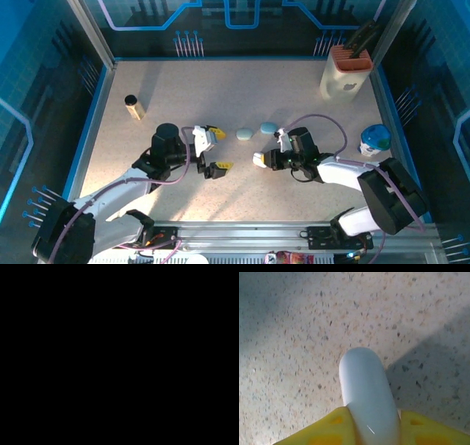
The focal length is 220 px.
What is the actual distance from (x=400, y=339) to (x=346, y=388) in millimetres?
52

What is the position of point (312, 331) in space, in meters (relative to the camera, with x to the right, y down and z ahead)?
(-0.033, -0.022, 0.183)

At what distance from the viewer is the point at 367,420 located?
0.276 ft

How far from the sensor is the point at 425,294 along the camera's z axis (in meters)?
0.125

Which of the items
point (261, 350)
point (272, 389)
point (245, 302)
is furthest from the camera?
point (245, 302)

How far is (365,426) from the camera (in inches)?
3.29

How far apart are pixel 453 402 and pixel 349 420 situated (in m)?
0.058

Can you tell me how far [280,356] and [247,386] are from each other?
0.058m

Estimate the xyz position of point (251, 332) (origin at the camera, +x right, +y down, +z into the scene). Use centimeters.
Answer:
(-10.9, -2.8, 24.5)

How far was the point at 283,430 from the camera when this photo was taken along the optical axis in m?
0.191

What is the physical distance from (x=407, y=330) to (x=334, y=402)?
7.2 cm

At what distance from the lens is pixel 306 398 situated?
0.178m

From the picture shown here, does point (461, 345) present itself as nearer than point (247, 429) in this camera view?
Yes

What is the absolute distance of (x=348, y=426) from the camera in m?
0.079

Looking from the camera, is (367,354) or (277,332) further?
(277,332)

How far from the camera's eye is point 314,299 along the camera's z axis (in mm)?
187

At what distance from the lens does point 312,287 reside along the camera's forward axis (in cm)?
19.1

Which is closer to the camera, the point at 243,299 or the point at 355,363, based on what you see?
the point at 355,363

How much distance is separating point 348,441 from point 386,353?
2.96 inches

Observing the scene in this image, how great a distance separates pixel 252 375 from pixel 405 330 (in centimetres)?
16.8

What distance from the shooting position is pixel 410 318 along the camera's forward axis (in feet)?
0.425

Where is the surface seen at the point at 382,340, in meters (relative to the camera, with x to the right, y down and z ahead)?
(0.018, -0.011, 0.140)

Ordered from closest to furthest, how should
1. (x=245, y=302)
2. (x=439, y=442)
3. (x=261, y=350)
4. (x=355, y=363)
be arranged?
(x=439, y=442)
(x=355, y=363)
(x=261, y=350)
(x=245, y=302)
